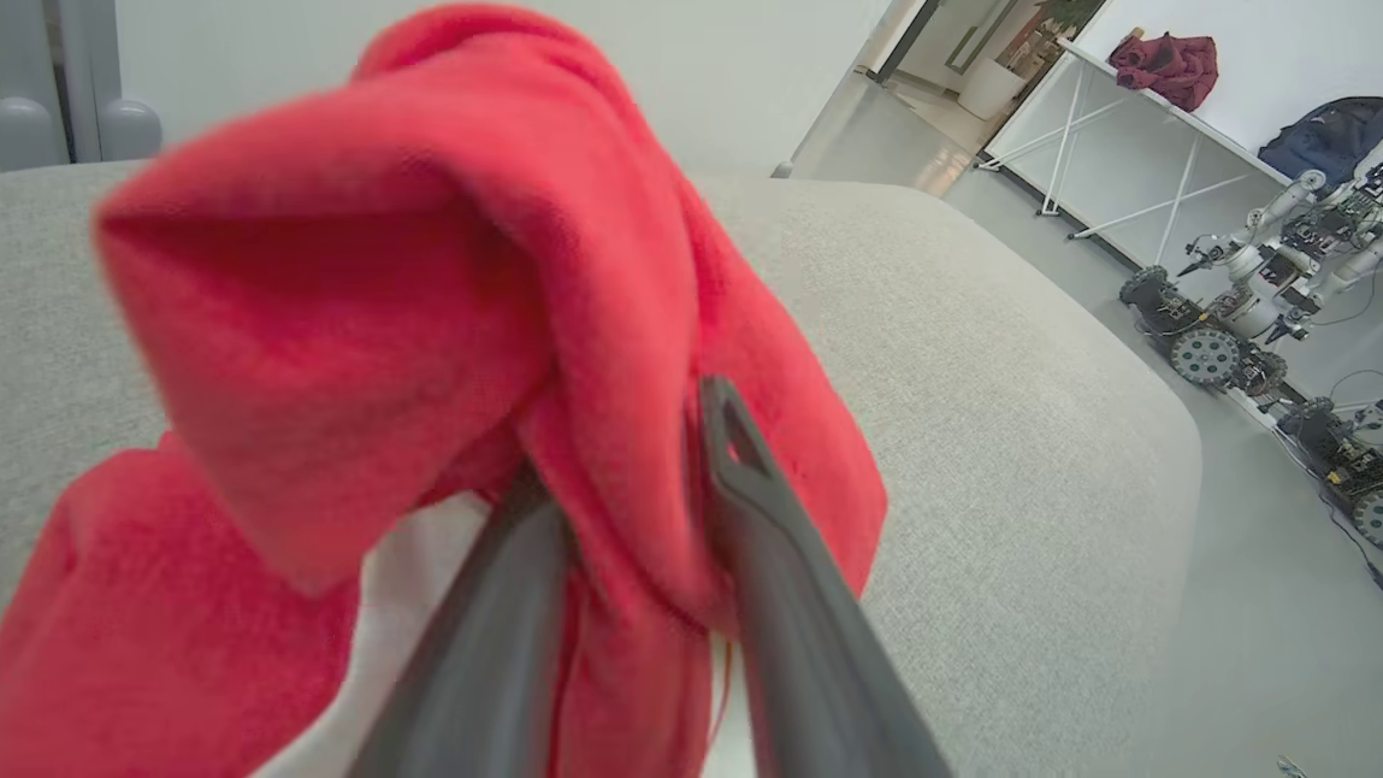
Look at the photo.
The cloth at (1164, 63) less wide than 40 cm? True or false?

true

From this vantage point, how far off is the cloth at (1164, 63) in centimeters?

258

